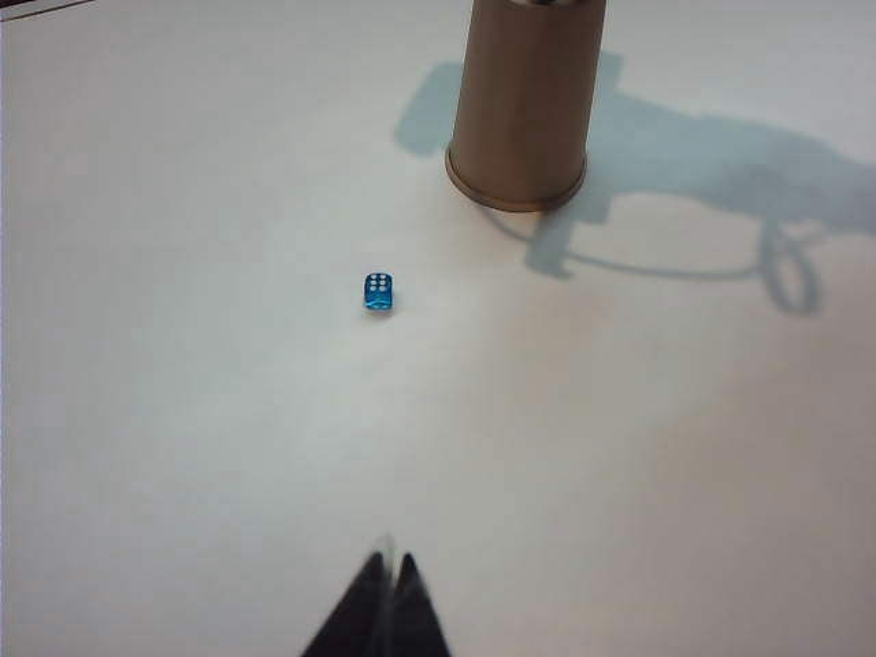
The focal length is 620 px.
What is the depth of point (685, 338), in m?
0.263
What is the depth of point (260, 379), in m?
0.246
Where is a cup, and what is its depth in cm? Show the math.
Pixel: (523, 110)
Opposite edges: (460, 94), (589, 109)
Apparent size = sqrt((589 - 460)^2 + (109 - 94)^2) = 130 px
True size: about 5.8 cm
Depth = focal length * true size / apparent size = 620 * 5.8 / 130 = 27.7 cm
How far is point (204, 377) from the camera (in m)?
0.246
